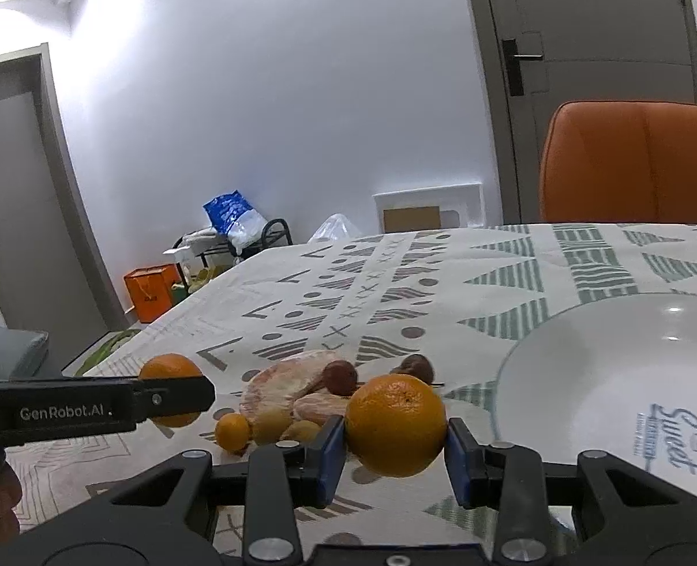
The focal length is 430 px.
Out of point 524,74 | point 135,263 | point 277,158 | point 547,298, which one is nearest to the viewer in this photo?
point 547,298

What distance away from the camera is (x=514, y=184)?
1.611m

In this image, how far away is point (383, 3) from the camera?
4.899 ft

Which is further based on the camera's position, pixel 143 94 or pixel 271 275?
pixel 143 94

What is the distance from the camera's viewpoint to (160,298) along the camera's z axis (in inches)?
96.11

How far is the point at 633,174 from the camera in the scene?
2.102 feet

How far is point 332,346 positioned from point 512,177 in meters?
1.503

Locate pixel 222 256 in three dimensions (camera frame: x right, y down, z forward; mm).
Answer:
(-653, -142, 2166)

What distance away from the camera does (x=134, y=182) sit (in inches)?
93.46

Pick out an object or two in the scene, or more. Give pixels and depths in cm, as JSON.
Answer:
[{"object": "white plate", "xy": [606, 357], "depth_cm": 23.1}, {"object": "small tangerine", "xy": [232, 431], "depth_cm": 25.6}]

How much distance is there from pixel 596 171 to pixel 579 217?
3.94 inches

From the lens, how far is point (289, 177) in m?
1.989

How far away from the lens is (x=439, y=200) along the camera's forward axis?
173.9cm

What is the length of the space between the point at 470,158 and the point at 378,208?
1.480ft

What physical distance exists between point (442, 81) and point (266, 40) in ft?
2.728

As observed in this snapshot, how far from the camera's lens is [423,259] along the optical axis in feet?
1.556

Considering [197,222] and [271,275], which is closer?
[271,275]

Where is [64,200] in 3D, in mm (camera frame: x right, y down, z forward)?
(-1841, -569, 2307)
